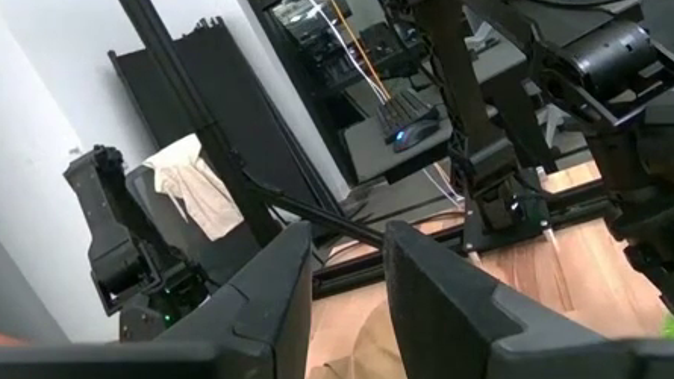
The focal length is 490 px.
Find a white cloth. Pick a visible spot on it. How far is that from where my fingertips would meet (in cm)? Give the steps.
Where the fingertips would meet: pixel (355, 240), depth ≈ 10.9 cm
White cloth: pixel (185, 179), depth ≈ 202.6 cm
Ahead = object depth - fingertip depth = 202.6 - 10.9 = 191.7 cm
Right of the fingertips ≈ -51.3 cm
Down from the fingertips ≈ 7.7 cm
Distance = √(ahead² + right² + down²) = √(191.7² + (-51.3)² + 7.7²) = 198.6 cm
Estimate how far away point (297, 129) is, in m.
3.765
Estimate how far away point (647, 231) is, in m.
0.374
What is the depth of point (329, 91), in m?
3.690
